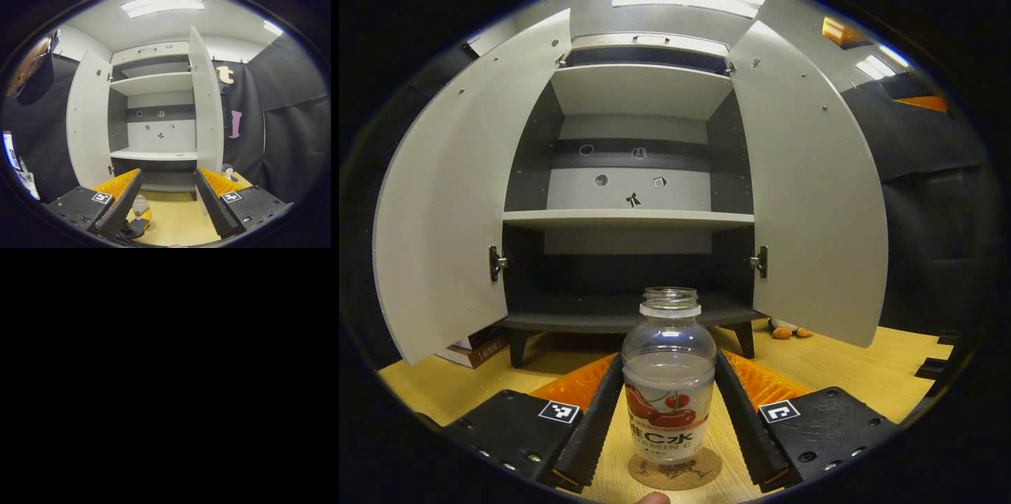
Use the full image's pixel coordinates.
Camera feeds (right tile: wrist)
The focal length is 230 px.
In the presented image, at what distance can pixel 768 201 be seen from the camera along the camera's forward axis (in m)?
0.350

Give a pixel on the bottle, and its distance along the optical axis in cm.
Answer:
[670,379], 10.0 cm

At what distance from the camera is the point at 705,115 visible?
0.588 meters

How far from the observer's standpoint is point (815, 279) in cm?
25.3

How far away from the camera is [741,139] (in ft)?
1.365

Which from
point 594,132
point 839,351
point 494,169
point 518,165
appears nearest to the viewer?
point 494,169

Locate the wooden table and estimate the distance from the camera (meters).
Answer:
(839, 365), 0.318 meters

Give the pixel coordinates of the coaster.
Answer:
(675, 470)

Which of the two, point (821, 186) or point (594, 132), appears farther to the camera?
point (594, 132)

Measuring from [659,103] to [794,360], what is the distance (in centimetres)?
83.3

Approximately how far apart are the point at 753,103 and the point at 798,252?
0.345 metres

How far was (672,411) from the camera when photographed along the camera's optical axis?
97 millimetres

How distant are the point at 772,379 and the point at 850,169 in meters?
0.253

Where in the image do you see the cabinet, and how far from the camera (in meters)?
(630, 216), 0.338 meters

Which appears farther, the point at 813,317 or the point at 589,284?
the point at 589,284

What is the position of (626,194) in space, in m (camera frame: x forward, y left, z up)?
(0.580, 0.132, 0.179)

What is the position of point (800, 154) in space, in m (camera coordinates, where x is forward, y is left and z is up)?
(0.256, -0.182, 0.160)

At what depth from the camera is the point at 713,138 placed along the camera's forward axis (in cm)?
56.8

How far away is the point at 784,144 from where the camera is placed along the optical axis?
11.31 inches

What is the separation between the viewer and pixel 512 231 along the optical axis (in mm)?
320
